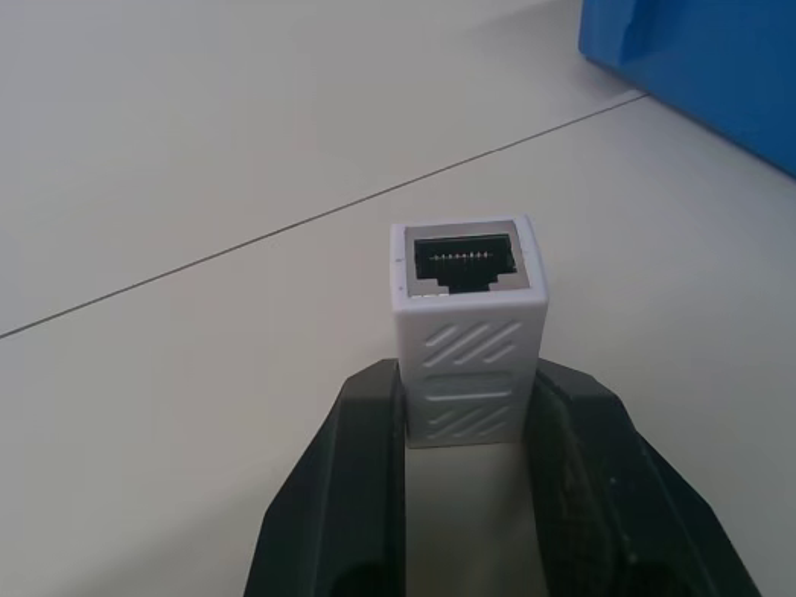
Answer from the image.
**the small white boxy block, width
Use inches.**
approx. 0.8 in

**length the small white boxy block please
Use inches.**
approx. 1.4 in

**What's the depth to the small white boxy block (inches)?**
approx. 3.1 in

